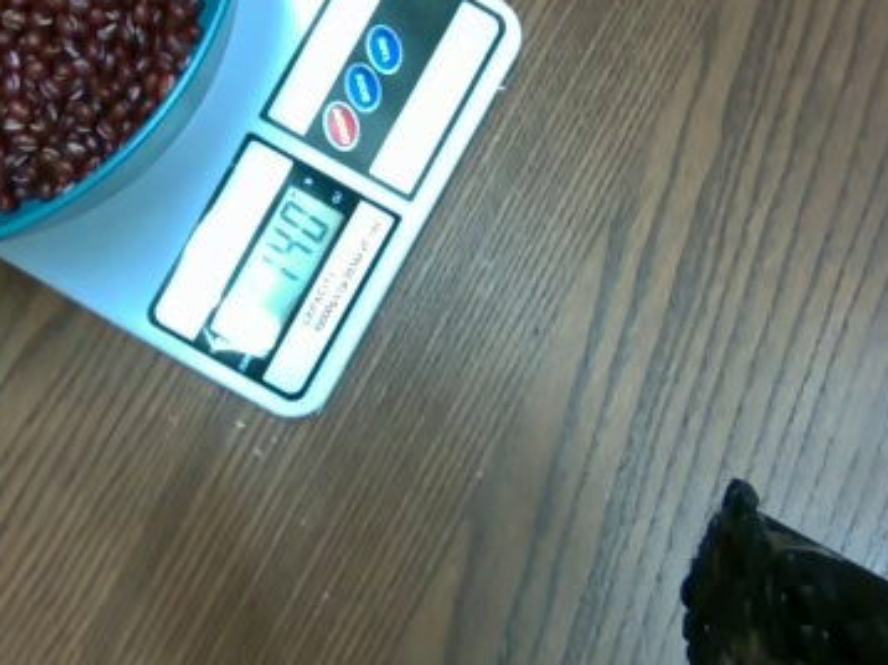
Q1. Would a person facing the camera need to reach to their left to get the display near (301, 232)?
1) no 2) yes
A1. 1) no

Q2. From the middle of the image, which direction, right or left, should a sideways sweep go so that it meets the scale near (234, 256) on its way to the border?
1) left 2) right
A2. 1) left

